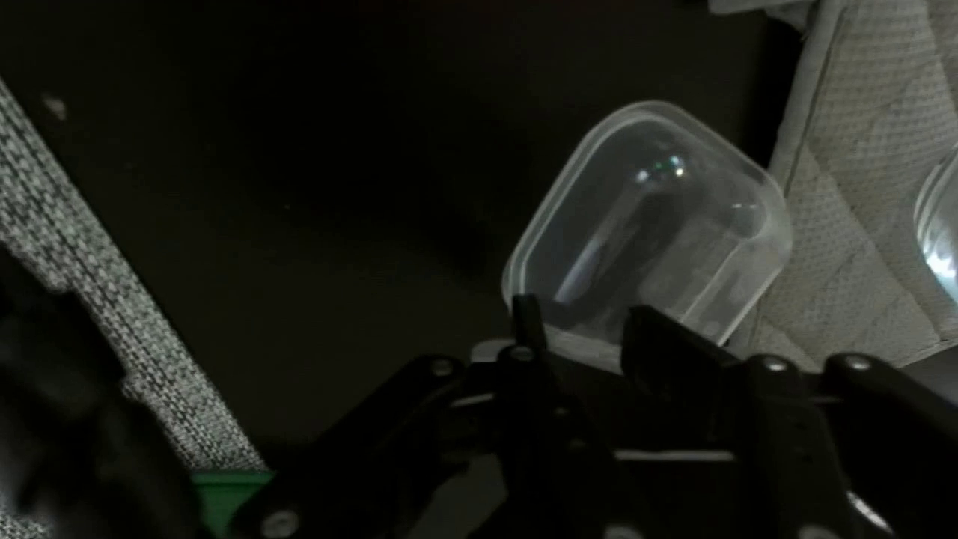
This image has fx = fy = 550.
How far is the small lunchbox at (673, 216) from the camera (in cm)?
18.7
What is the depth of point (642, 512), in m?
0.073
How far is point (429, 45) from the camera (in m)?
0.141
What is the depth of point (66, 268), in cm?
13.4
